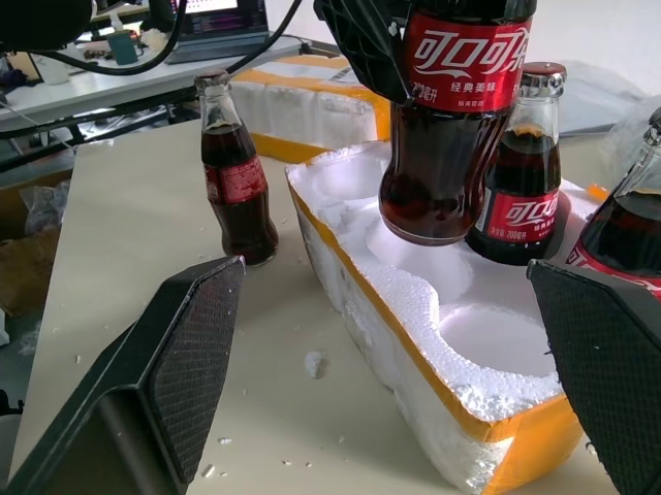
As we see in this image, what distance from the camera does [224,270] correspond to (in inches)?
3.43

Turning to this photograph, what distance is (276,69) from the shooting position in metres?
0.589

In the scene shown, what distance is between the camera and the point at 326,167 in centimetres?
33.9

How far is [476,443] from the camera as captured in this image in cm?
16.9

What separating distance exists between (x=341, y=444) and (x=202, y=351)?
0.202 meters

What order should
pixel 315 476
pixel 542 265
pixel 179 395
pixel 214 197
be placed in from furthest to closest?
pixel 214 197
pixel 315 476
pixel 542 265
pixel 179 395

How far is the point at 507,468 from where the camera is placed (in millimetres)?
192

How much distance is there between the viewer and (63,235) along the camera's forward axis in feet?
1.549

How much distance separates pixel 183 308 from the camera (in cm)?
6.9

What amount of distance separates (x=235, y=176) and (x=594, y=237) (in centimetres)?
25.8

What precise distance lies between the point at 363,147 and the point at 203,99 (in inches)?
5.33

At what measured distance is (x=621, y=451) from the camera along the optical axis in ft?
0.225

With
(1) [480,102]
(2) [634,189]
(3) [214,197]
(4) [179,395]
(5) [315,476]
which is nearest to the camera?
(4) [179,395]

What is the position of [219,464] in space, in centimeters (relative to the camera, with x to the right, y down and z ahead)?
(-6.5, 13.1, 24.4)

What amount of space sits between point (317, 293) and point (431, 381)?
18.3 cm

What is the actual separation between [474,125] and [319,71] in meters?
0.445

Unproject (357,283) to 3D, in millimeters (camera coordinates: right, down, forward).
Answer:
(18, 21, 246)

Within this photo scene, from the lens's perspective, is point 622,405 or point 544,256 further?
point 544,256

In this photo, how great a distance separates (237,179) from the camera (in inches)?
13.54

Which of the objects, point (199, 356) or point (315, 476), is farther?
point (315, 476)

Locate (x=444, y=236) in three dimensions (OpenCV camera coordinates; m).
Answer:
(0.059, -0.006, 0.209)

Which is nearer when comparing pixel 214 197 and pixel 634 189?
pixel 634 189

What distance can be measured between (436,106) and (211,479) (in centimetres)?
23.5
